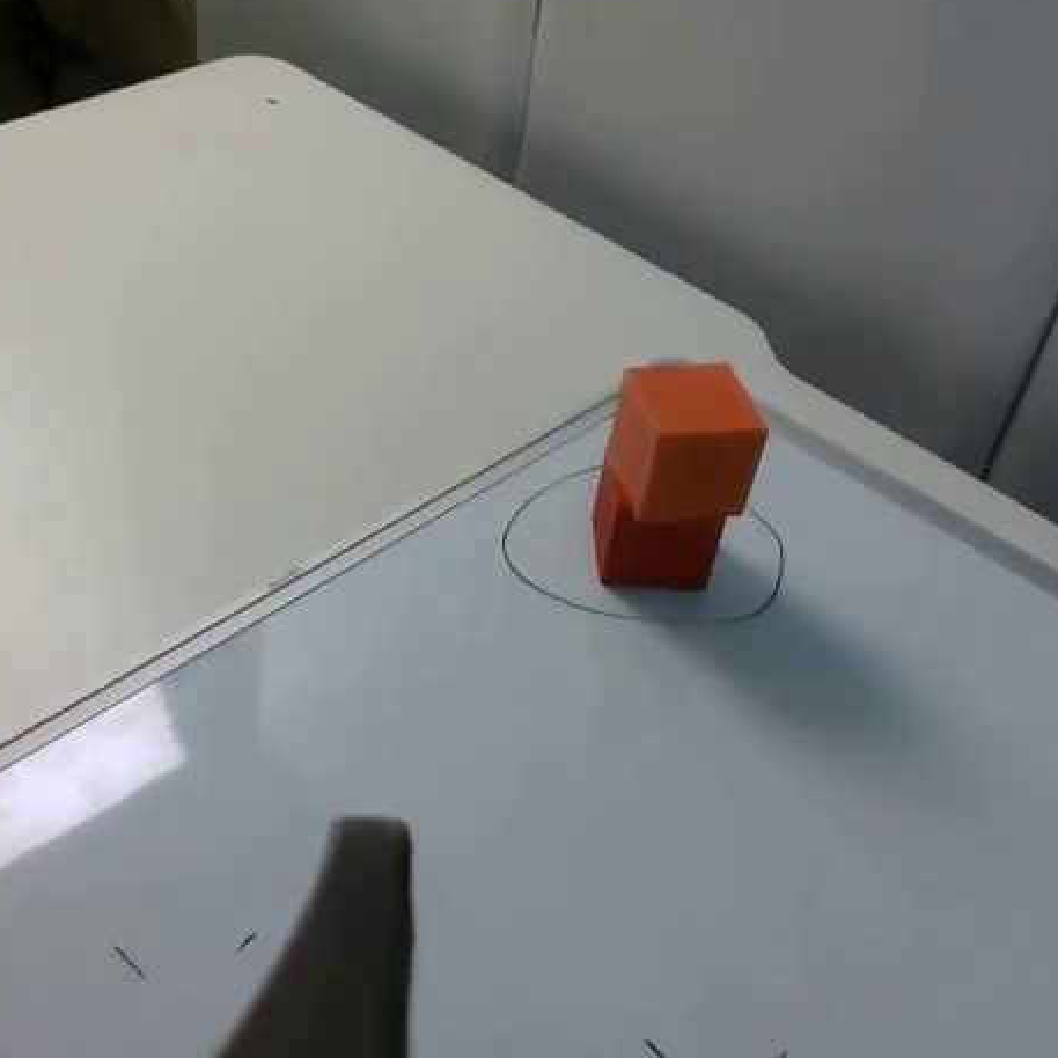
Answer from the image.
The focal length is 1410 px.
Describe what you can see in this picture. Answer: An orange block sits on top of a red block, inside a hand-drawn loop on a shiny white board. The board rests on a pale table with a plain grey-white panel behind it. A dark gripper finger pokes in from the bottom, and there are a few short pen marks near it.
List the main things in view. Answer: Orange block, red block, white board, table, gripper finger
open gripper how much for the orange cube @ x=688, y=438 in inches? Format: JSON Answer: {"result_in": 2.8}
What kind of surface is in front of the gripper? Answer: It is a smooth, glossy white board lying on a white table.
